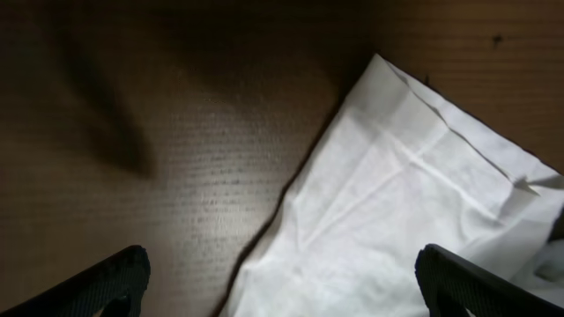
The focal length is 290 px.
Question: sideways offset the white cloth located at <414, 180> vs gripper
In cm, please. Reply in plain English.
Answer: Roughly 6.9 cm right for the white cloth located at <414, 180>.

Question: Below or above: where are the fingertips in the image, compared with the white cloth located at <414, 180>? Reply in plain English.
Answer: The fingertips appear below the white cloth located at <414, 180> in the image.

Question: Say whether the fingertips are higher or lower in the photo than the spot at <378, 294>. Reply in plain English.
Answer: In the photo, the fingertips appear higher than the spot at <378, 294>.

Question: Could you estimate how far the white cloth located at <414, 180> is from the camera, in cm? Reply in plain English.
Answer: Somewhere near 14.9 cm.

